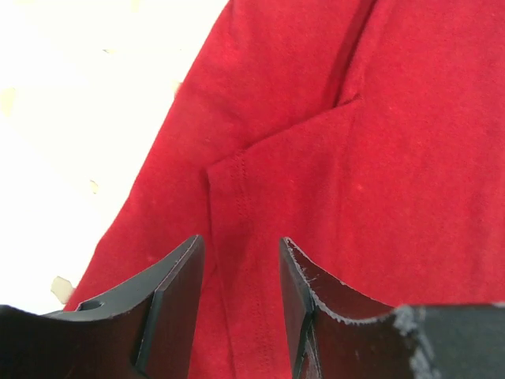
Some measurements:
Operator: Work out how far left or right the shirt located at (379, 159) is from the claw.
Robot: Right 0.09 metres
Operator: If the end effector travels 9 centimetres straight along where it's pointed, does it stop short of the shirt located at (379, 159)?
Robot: No
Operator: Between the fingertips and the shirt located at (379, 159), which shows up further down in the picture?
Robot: The fingertips
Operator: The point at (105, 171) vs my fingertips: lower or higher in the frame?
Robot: Higher
